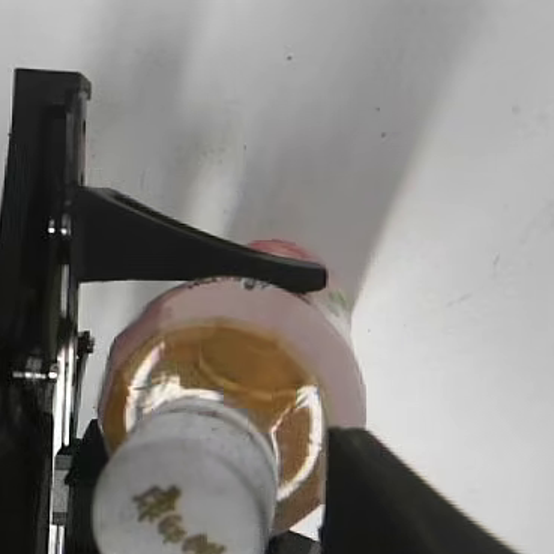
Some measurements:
Operator: In a straight line, how far is the cap from the fingertips (cm)? A rough figure will do. Don't use digits.
Robot: one centimetre
